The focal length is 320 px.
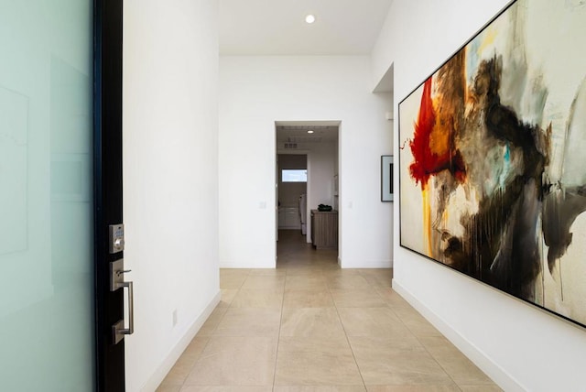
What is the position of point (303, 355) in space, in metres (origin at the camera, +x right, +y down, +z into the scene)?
(0.08, 1.23, 2.43)

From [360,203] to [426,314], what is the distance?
8.38 ft

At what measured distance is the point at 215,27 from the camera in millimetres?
3605

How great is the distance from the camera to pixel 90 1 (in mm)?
1146

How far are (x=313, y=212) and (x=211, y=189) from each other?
14.8ft

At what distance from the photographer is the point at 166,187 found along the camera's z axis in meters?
2.19

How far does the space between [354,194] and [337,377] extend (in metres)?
3.63

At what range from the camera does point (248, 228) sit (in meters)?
5.50

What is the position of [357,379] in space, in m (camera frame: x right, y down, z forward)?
(0.43, 1.23, 2.11)

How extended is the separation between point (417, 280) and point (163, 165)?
2784 millimetres

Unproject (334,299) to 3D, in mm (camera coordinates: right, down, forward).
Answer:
(495, 1235, 3752)

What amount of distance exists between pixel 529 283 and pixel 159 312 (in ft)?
7.15

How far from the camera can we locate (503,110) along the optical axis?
1.87m

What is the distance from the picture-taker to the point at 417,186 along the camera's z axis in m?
3.25

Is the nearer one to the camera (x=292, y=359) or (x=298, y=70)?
(x=292, y=359)

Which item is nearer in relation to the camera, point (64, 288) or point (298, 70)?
point (64, 288)

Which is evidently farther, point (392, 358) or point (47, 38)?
point (392, 358)

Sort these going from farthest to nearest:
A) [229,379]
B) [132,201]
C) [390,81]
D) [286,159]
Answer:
1. [286,159]
2. [390,81]
3. [229,379]
4. [132,201]

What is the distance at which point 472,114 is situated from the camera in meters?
2.20

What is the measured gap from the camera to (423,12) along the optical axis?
10.3ft

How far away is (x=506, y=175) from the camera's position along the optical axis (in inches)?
72.3

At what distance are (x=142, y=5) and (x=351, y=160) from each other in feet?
13.4

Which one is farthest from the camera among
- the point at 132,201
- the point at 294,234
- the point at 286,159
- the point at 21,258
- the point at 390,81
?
the point at 286,159
